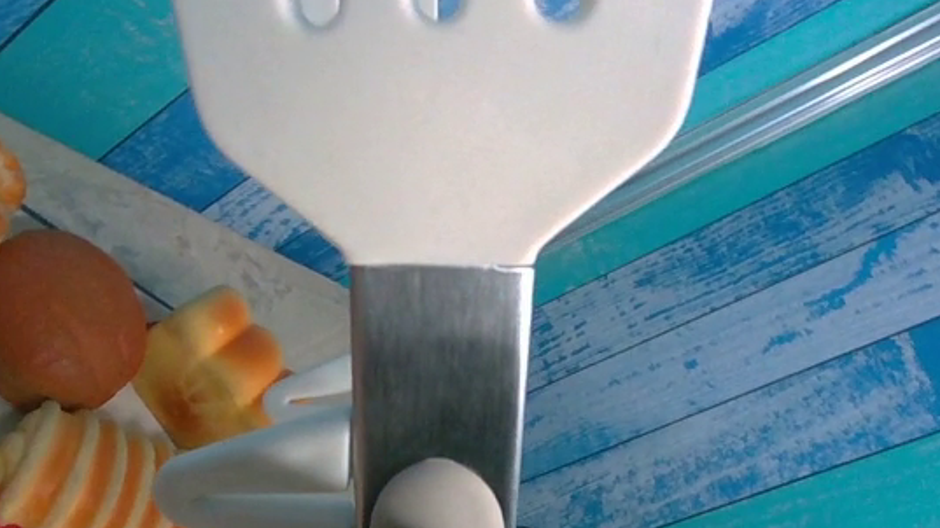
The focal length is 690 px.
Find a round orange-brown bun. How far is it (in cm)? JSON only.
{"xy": [53, 331], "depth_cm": 31.4}
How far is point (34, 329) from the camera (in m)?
0.309
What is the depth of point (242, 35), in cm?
6.5
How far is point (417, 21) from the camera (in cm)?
6.5
